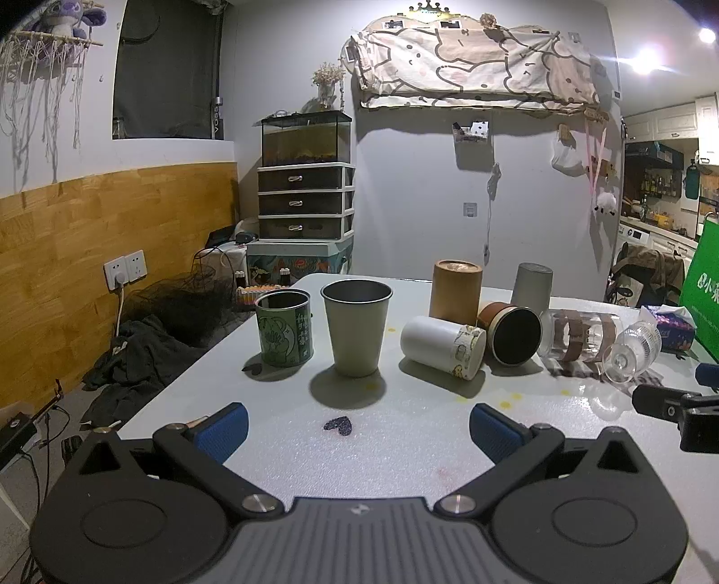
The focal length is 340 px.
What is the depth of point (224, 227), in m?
1.291
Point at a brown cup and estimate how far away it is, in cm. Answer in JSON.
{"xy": [512, 329], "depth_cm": 40.2}
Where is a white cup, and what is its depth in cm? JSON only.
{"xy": [450, 347], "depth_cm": 37.2}
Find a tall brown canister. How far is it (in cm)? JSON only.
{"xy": [455, 280], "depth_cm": 40.9}
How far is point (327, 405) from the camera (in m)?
0.351
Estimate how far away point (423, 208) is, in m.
1.210
